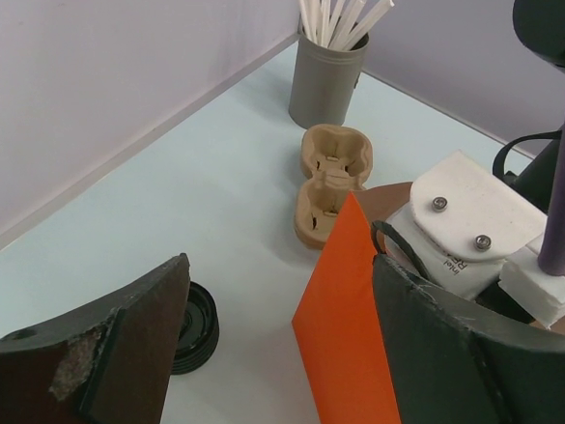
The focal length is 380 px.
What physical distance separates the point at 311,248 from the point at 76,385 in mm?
470

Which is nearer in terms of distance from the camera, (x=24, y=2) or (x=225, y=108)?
(x=24, y=2)

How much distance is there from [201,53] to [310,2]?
20.0cm

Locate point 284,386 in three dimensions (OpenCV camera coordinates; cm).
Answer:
(0.2, 19.9, 42.3)

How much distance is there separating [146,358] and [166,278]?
2.6cm

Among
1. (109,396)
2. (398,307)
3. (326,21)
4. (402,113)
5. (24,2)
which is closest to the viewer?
(109,396)

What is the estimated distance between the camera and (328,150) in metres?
0.600

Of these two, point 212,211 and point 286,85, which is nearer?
point 212,211

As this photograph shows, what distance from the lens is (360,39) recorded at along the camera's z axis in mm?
602

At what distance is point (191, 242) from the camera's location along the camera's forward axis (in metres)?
0.515

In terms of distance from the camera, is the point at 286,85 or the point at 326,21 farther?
the point at 286,85

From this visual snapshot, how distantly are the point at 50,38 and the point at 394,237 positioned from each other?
450mm

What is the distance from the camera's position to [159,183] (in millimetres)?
568

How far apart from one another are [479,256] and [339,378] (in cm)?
24.1

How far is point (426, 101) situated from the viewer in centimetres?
78.2

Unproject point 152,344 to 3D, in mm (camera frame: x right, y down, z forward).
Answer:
(-38, 38, 107)

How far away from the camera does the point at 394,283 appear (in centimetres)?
12.0

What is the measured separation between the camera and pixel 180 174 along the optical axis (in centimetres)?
58.2

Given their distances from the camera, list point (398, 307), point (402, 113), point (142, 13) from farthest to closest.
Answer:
point (402, 113) → point (142, 13) → point (398, 307)

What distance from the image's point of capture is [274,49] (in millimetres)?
814

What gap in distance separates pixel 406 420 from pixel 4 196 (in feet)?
1.753

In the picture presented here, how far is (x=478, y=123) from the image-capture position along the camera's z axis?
78.8cm

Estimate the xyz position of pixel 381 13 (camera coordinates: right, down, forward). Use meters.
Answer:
(0.147, -0.295, 0.561)
